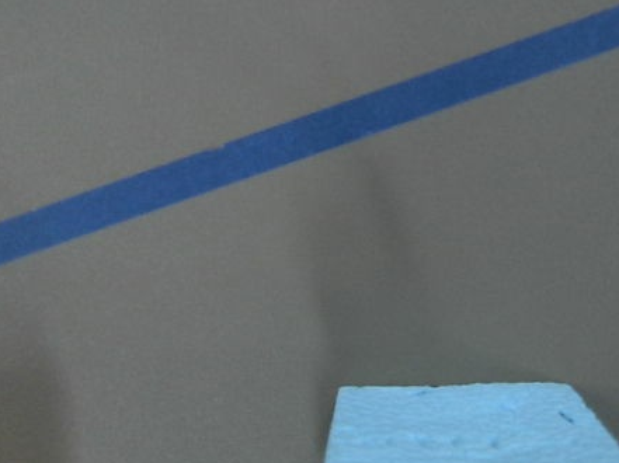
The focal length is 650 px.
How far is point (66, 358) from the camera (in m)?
0.161
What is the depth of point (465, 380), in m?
0.165
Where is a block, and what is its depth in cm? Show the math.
Position in the image: (463, 444)
Opposite edges: (329, 443), (616, 443)
Size in the image = 616 - 329 = 287 px
Actual size ≈ 5.8 cm
Depth = focal length × actual size / size in the image = 650 × 5.8 / 287 = 13.1 cm
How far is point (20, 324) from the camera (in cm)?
16.0
